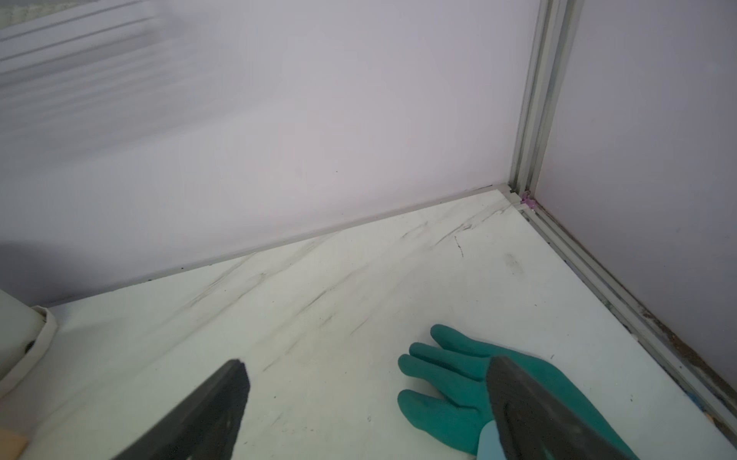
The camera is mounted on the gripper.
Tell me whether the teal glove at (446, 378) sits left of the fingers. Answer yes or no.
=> No
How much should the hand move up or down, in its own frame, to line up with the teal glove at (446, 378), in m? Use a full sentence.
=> In the end effector's frame, the vertical correction needed to align with the teal glove at (446, 378) is 0.128 metres down.
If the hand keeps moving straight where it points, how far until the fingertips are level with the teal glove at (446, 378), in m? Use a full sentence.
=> The approach-axis offset between the TCP and the teal glove at (446, 378) is 0.086 metres.
